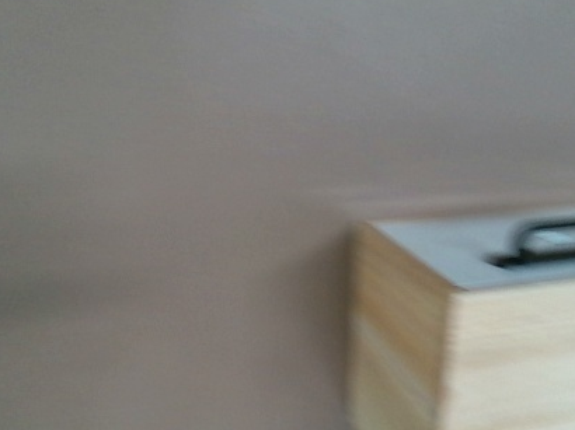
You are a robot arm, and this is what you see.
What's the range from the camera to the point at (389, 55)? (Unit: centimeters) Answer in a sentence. I'd estimate 55 cm.
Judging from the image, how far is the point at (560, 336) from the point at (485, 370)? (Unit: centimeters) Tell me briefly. Around 7 cm, point to point.
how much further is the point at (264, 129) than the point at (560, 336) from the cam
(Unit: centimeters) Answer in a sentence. That's about 10 cm.
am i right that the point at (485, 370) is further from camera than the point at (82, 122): no
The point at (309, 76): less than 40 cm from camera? no
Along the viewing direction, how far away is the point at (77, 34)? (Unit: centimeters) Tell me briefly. Close to 48 cm.
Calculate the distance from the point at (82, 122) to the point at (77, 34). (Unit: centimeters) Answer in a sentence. My estimate is 7 cm.
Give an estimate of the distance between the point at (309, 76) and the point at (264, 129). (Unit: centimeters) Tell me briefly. Estimated: 7 cm.
